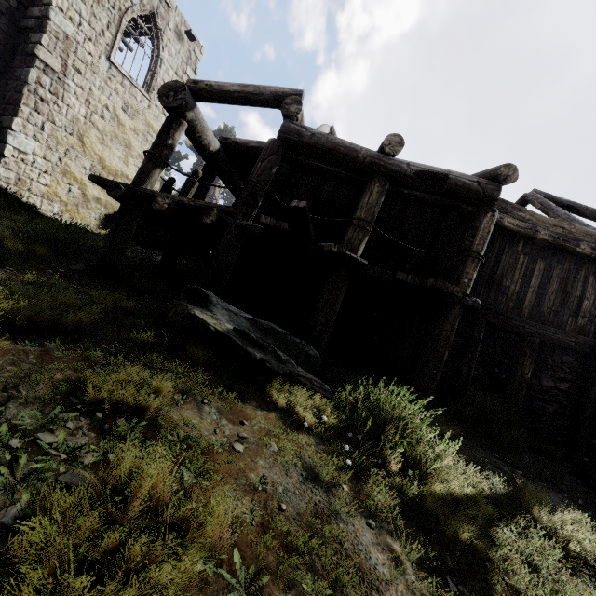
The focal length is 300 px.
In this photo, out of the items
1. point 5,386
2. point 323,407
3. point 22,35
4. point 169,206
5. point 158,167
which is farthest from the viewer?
point 22,35

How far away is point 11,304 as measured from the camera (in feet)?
10.2

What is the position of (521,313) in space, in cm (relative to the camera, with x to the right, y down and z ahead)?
(597, 41, 798)

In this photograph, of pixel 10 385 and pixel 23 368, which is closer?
pixel 10 385

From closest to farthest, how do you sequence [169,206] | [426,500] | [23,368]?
[23,368] < [426,500] < [169,206]

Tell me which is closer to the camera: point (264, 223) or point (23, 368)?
point (23, 368)

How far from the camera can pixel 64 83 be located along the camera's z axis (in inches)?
400

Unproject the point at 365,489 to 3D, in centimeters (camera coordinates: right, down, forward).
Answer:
(67, 191, 298)

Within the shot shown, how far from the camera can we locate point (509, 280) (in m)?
8.04

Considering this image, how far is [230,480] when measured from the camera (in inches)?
94.3

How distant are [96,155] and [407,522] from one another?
1478 cm

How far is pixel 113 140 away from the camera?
39.9ft

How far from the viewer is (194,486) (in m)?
2.20

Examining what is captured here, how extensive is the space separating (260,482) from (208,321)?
246 centimetres

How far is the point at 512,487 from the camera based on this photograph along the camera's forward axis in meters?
4.43

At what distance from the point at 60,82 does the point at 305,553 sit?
570 inches

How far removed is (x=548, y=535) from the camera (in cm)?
354

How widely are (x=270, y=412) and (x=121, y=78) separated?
14.6m

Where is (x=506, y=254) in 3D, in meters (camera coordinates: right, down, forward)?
(5.62, -1.17, 8.05)

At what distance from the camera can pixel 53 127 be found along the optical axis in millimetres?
10156

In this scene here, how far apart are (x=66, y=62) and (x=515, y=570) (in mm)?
16101

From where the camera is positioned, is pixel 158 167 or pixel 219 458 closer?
pixel 219 458

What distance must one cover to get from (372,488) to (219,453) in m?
1.53
